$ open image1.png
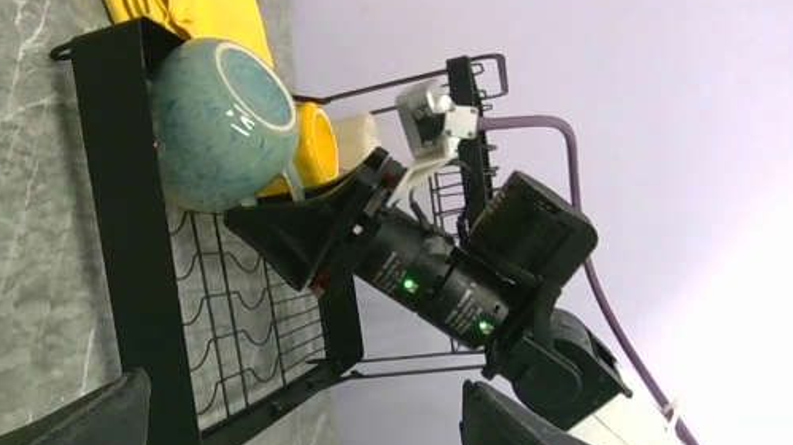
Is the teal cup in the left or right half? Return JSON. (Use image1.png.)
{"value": "left"}
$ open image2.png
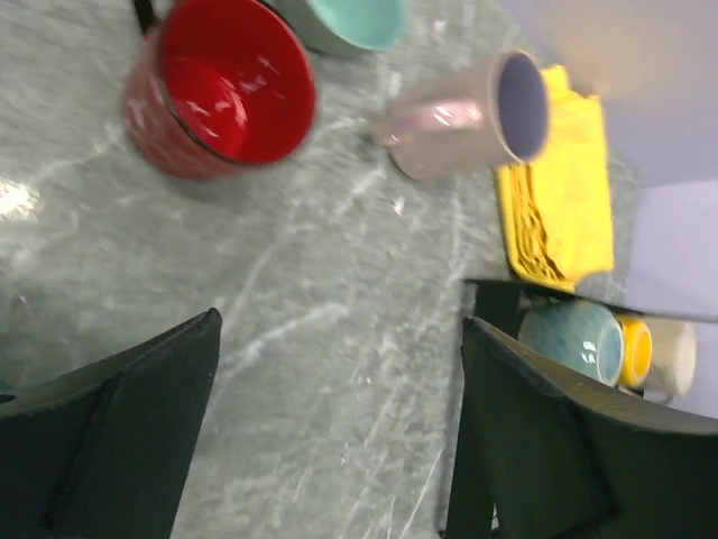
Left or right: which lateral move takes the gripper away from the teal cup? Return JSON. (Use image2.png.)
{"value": "left"}
